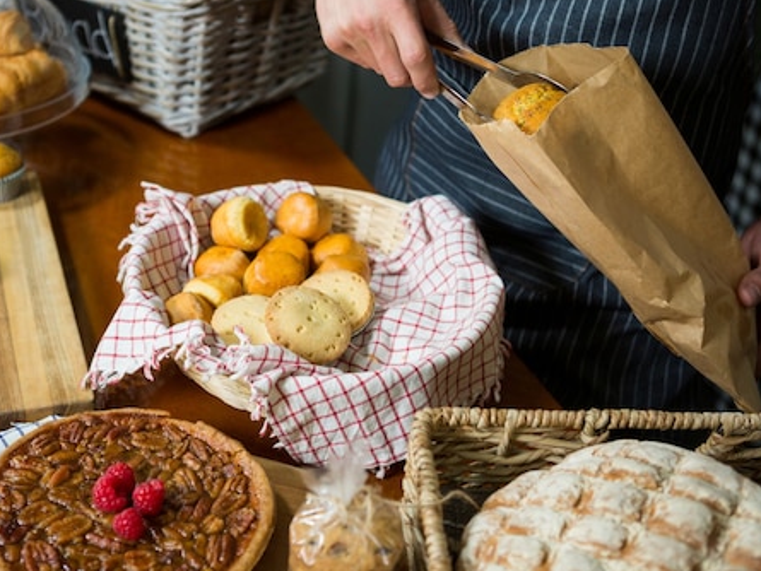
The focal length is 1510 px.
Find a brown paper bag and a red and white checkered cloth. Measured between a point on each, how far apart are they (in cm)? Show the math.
Brown paper bag: at (633, 206), depth ≈ 115.6 cm
Red and white checkered cloth: at (373, 370), depth ≈ 120.5 cm
Gap across the image ≈ 23.6 cm
Depth gap = 120.5 - 115.6 = 4.9 cm
Total distance = √(gap across the image² + depth gap²) = √(23.6² + 4.9²) = 24.1 cm
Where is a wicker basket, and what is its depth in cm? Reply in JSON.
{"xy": [163, 26], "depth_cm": 155.4}
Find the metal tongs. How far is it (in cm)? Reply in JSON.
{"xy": [483, 65], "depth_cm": 120.5}
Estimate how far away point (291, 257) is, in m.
1.315
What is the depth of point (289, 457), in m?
1.201
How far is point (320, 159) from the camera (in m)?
1.628
